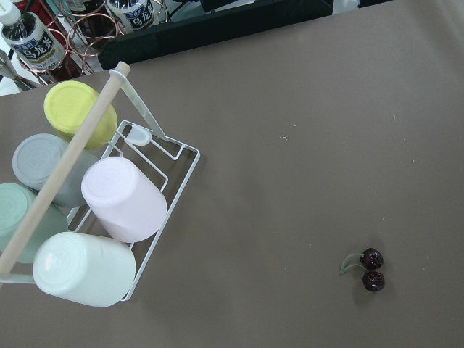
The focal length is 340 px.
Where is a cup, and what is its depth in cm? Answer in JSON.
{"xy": [126, 202], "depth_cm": 32.4}
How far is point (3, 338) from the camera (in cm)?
43.9
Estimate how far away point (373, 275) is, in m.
0.412
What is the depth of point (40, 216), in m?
0.311
